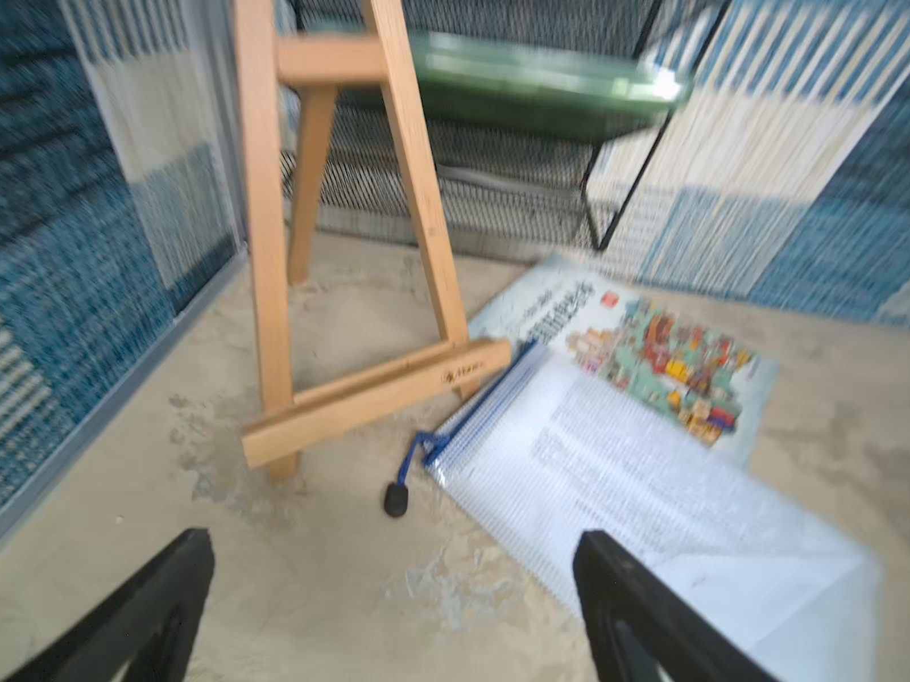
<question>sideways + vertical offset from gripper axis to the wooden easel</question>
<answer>To line the gripper up with the wooden easel, it should move 1.7 in left and 4.5 in up.</answer>
